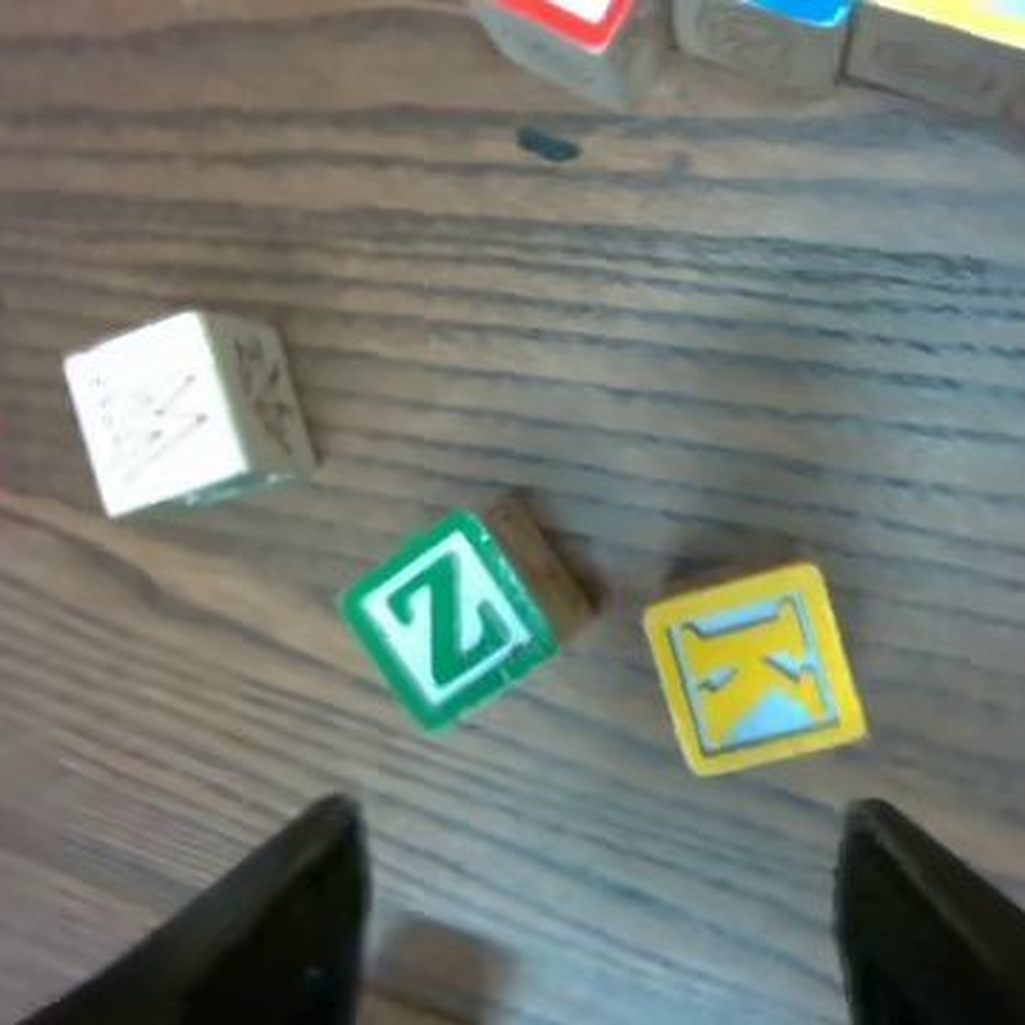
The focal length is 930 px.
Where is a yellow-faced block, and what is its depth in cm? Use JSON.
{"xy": [755, 667], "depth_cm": 14.8}
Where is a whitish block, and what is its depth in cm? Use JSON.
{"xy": [186, 411], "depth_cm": 16.4}
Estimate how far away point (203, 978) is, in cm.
6.0
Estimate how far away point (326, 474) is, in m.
0.192
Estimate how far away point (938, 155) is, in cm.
16.7
